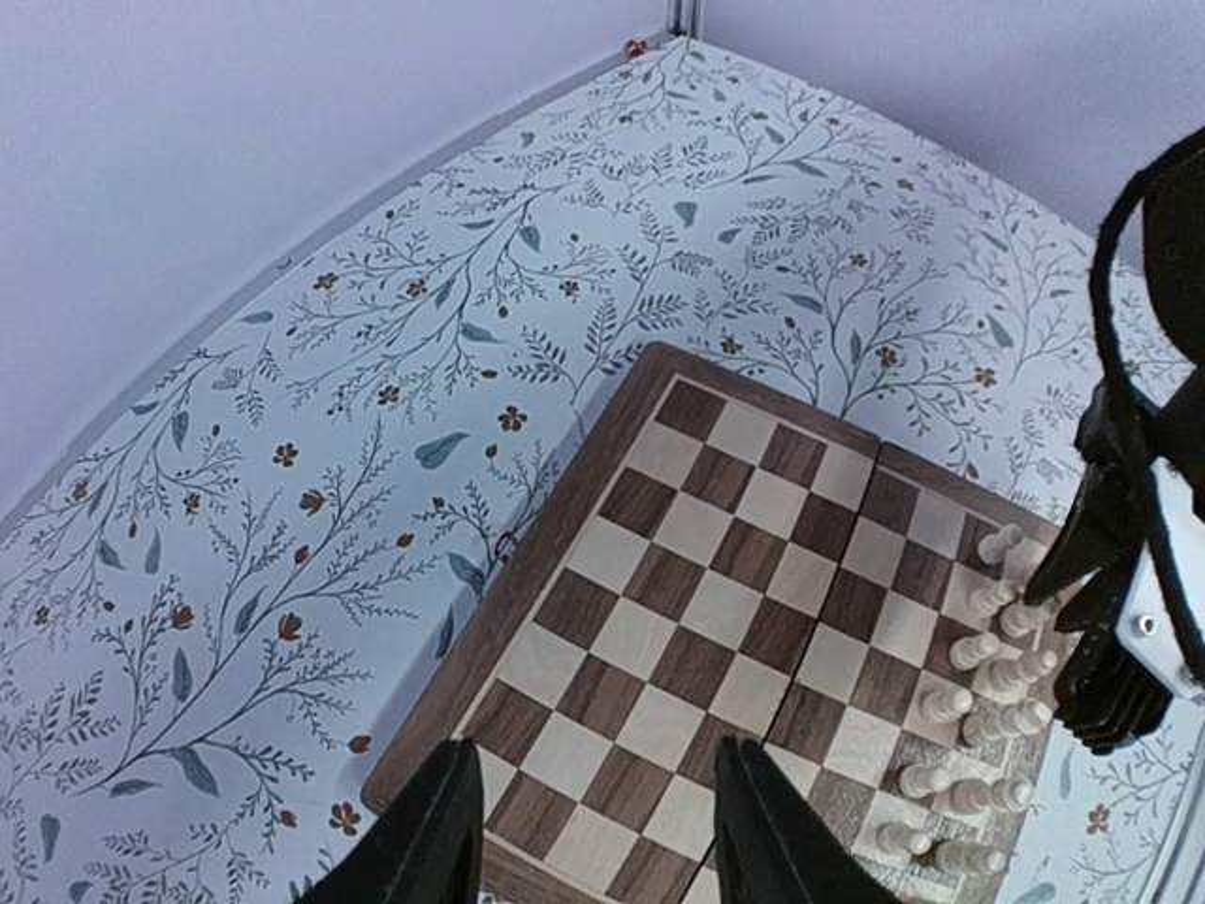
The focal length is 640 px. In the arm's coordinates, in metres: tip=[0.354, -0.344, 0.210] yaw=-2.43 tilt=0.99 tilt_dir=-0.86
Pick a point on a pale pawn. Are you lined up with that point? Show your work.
Pale pawn: at (897, 839)
Going straight down, the gripper lands at: (602, 784)
Gap right in the picture ≈ 0.129 m
Gap up in the picture ≈ -0.037 m
Picture right, in the arm's axes = (cos(yaw), sin(yaw)) = (cos(-2.43), sin(-2.43)) = (-0.757, -0.653)
Picture up, in the arm's axes = (-sin(yaw), cos(yaw)) = (0.653, -0.757)
Move = gap right × picture right + gap up × picture up = 0.129 × (-0.757, -0.653) + (-0.037) × (0.653, -0.757) = (-0.122, -0.056) m
Goal = tip + move = (0.354, -0.344) + (-0.122, -0.056) = (0.232, -0.400) m
Distance to move = √((-0.122)² + (-0.056)²) = 0.134 m
Lined up (within 0.02 m)? 0.134 ≥ 0.02, so no
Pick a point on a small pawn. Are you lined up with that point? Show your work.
Small pawn: at (972, 650)
Going straight down, the gripper lands at: (602, 784)
Gap right in the picture ≈ 0.175 m
Gap up in the picture ≈ 0.044 m
Picture right, in the arm's axes = (cos(yaw), sin(yaw)) = (cos(-2.43), sin(-2.43)) = (-0.757, -0.653)
Picture up, in the arm's axes = (-sin(yaw), cos(yaw)) = (0.653, -0.757)
Move = gap right × picture right + gap up × picture up = 0.175 × (-0.757, -0.653) + 0.044 × (0.653, -0.757) = (-0.104, -0.148) m
Goal = tip + move = (0.354, -0.344) + (-0.104, -0.148) = (0.250, -0.492) m
Distance to move = √((-0.104)² + (-0.148)²) = 0.181 m
Lined up (within 0.02 m)? 0.181 ≥ 0.02, so no
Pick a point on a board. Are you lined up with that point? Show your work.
Board: at (739, 565)
Going straight down, the gripper lands at: (602, 784)
Gap right in the picture ≈ 0.065 m
Gap up in the picture ≈ 0.098 m
Picture right, in the arm's axes = (cos(yaw), sin(yaw)) = (cos(-2.43), sin(-2.43)) = (-0.757, -0.653)
Picture up, in the arm's axes = (-sin(yaw), cos(yaw)) = (0.653, -0.757)
Move = gap right × picture right + gap up × picture up = 0.065 × (-0.757, -0.653) + 0.098 × (0.653, -0.757) = (0.015, -0.117) m
Goal = tip + move = (0.354, -0.344) + (0.015, -0.117) = (0.369, -0.461) m
Distance to move = √(0.015² + (-0.117)²) = 0.118 m
Lined up (within 0.02 m)? 0.118 ≥ 0.02, so no
